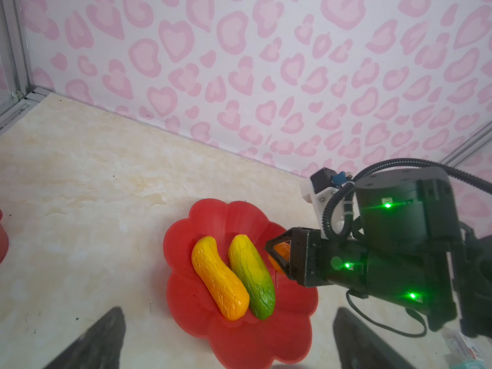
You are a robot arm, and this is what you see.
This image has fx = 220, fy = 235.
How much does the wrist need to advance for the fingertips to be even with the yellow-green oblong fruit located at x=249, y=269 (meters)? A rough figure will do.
About 0.19 m, forward only.
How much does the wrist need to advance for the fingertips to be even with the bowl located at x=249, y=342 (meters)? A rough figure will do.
About 0.12 m, forward only.
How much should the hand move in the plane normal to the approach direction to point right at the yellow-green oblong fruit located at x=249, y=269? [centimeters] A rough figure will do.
It's 4 cm right and 16 cm down in the gripper's frame.
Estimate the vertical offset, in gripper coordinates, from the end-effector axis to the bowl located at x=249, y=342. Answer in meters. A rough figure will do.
The gripper's vertical error to the bowl located at x=249, y=342, expressed in its own frame, is 0.21 m down.
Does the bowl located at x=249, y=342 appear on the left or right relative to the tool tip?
It's right for the bowl located at x=249, y=342.
